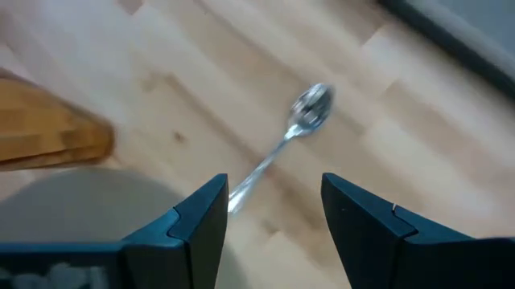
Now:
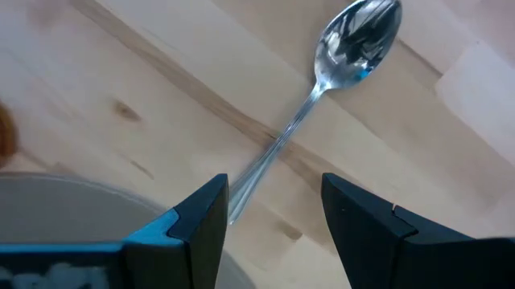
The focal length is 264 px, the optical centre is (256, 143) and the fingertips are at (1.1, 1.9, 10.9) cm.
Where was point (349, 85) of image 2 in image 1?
[308, 134]
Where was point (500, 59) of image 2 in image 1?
[397, 128]
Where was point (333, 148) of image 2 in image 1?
[301, 171]
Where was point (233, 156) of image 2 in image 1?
[237, 171]
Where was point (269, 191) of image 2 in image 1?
[258, 197]
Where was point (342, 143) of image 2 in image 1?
[305, 168]
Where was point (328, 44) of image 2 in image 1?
[294, 110]
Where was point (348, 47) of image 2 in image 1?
[306, 112]
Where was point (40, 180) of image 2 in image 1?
[118, 174]
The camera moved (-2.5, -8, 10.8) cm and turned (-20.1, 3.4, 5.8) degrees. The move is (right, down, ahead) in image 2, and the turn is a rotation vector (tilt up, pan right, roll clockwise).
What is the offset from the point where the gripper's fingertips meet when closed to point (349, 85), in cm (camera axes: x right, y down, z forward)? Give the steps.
Match in image 1: (308, 134)
Lens distortion: small
Without the rotation = (308, 134) rotated by (20.1, -3.4, -5.8) degrees = (289, 32)
Parallax in x = 289 - 349 = -60 px
Pixels from centre = 289 - 256 = 33 px
Depth = (focal length * move right - pixels from centre * move ahead) / parallax = (264 * (-2.5) - 33 * 10.8) / (-60) = (-660 - 356.4) / (-60) = -1016.4 / (-60) = 16.9 cm
Right of the camera = (x - centre x) * depth / focal length = (349 - 256) * 16.9 / 264 = 6.0 cm
Down from the camera = (y - centre y) * depth / focal length = (85 - 143) * 16.9 / 264 = -3.7 cm
From the fingertips = (right, down, depth) - fingertips = (6.0, -3.7, 16.9) - (1.1, 1.9, 10.9) = (4.9, -5.6, 6.0) cm
Would closing now pinch that exact spot? no
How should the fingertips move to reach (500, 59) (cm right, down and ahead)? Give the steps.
Match in image 1: (397, 128)
Lens distortion: small
Without the rotation = (397, 128) rotated by (20.1, -3.4, -5.8) degrees = (382, 16)
Parallax in x = 382 - 500 = -118 px
Pixels from centre = 382 - 256 = 126 px
Depth = (focal length * move right - pixels from centre * move ahead) / parallax = (264 * (-2.5) - 126 * 10.8) / (-118) = (-660 - 1360.8) / (-118) = -2020.8 / (-118) = 17.1 cm
Right of the camera ~ 16.0 cm
Down from the camera ~ -5.5 cm
From the fingertips = (right, down, depth) - fingertips = (16.0, -5.5, 17.1) - (1.1, 1.9, 10.9) = (14.9, -7.4, 6.2) cm
Would closing now pinch that exact spot? no
